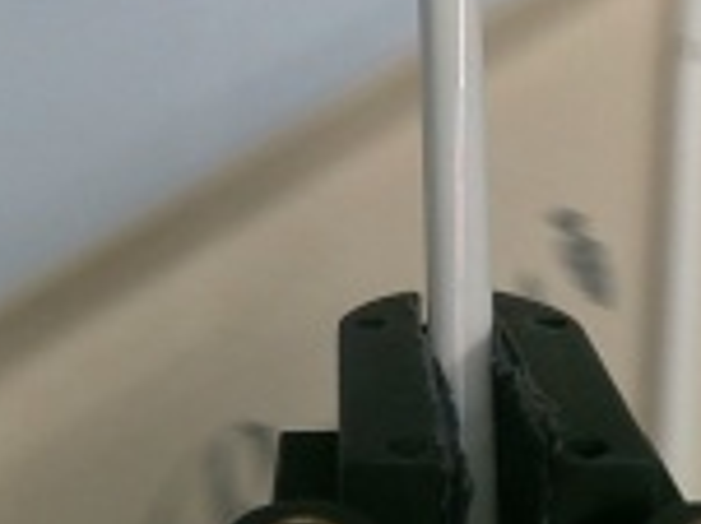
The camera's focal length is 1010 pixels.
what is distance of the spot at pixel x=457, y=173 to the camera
0.096 m.

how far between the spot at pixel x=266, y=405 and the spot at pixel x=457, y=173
0.085 m.

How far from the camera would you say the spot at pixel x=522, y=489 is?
0.080 m.

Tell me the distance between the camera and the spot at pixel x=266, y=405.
0.170 m.

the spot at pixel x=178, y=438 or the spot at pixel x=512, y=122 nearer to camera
The spot at pixel x=178, y=438.

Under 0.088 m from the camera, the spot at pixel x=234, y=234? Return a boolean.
False

